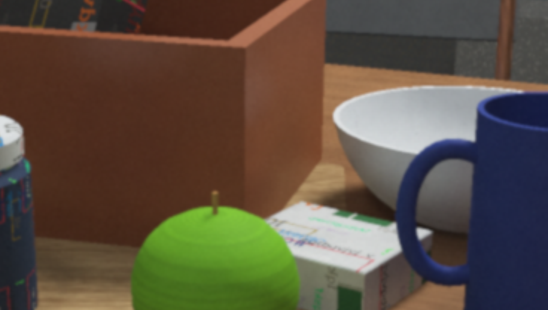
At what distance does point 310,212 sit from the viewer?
69.7 cm

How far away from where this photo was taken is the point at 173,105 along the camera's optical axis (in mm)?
692

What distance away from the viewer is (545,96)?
630 mm

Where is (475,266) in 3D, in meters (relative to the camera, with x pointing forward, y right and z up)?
(0.607, 0.097, -0.053)

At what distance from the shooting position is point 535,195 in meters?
0.574

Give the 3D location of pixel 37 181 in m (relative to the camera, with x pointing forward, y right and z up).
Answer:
(0.726, -0.135, -0.015)

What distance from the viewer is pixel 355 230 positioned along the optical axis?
0.671 metres

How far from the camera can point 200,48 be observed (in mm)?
679

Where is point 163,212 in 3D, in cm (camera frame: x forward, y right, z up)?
(71.2, -6.2, -3.2)

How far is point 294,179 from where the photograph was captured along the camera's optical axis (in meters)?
0.812

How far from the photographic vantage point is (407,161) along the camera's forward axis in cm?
70.7

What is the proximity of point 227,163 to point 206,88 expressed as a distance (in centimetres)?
4.3

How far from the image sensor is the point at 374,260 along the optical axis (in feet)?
2.066
